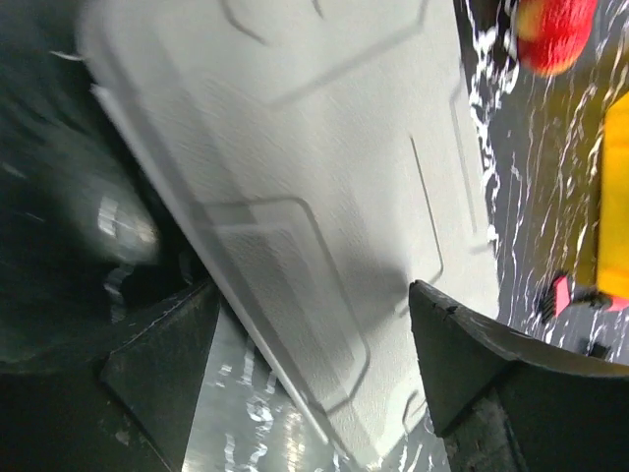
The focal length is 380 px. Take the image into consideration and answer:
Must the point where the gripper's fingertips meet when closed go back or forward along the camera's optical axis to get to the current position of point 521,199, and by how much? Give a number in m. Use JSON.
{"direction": "forward", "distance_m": 0.148}

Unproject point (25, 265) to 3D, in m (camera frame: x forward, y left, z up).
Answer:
(0.113, 0.087, -0.008)

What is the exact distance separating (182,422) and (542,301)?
0.365 meters

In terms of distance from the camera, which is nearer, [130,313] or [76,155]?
[76,155]

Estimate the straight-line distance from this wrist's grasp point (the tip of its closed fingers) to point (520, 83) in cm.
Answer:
22.2

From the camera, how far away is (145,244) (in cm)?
13.4

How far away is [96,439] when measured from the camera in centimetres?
6.9

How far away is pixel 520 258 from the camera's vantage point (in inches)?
12.52

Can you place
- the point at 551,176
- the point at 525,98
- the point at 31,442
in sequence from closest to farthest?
the point at 31,442
the point at 525,98
the point at 551,176

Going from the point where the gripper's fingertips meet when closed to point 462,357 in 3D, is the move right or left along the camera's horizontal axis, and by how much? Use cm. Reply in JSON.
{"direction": "right", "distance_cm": 3.8}

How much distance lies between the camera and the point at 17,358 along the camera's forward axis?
4.62 inches

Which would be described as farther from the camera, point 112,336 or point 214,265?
point 214,265

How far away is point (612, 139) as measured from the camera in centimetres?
36.6

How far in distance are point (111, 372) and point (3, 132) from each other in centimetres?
7.8

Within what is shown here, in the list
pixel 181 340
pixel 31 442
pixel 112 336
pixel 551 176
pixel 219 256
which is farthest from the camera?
pixel 551 176

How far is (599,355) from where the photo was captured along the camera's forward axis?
0.506 meters

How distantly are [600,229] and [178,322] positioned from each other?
0.474 m

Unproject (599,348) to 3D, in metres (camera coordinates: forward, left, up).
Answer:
(0.506, -0.378, -0.146)

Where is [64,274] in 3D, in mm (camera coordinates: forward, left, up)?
(120, 80, -11)

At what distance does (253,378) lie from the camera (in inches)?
6.85

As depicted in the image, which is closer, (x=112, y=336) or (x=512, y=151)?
(x=112, y=336)

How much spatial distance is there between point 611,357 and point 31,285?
739 millimetres

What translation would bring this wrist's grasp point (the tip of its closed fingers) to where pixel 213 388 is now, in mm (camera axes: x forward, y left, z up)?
(13, 42, -44)

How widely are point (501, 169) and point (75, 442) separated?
28.1 centimetres

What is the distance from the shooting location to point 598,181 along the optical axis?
39.3 cm

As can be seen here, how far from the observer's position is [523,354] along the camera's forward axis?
7.7 cm

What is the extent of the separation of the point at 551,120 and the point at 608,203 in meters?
0.164
